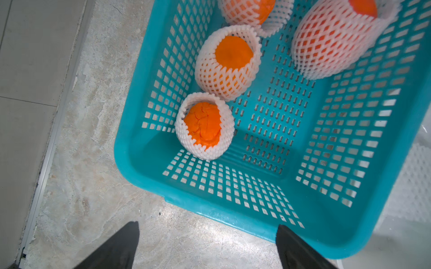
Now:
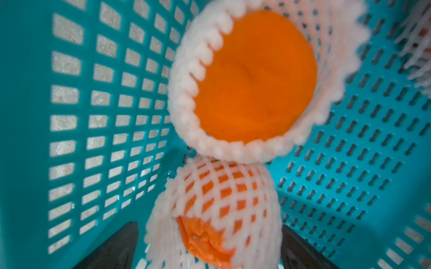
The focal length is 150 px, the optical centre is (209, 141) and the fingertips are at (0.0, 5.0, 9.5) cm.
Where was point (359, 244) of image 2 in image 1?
[293, 161]
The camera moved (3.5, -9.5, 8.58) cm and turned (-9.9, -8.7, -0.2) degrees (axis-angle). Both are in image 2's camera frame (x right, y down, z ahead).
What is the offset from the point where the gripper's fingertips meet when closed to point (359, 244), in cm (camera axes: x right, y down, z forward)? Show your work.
Same point in image 1: (293, 161)
Lens distortion: small
Corrected for the turn = (293, 161) rotated by (9.9, 8.7, 0.2) degrees = (325, 136)
Parallax in y = 136 - 244 = -108 px
Pixels from centre = 136 - 141 = -5 px
Depth = (focal length * move down - pixels from centre * move ahead) / parallax = (150 * (-9.5) - (-5) * 8.58) / (-108) = (-1425 - (-42.9)) / (-108) = -1382.1 / (-108) = 12.8 cm
Right of the camera ~ 12.9 cm
Down from the camera ~ 8.3 cm
From the fingertips = (right, down, depth) - fingertips = (12.9, 8.3, 12.8) - (0.0, 5.0, 9.5) = (12.9, 3.3, 3.3) cm
If I closed now, would that point be between the fingertips? no
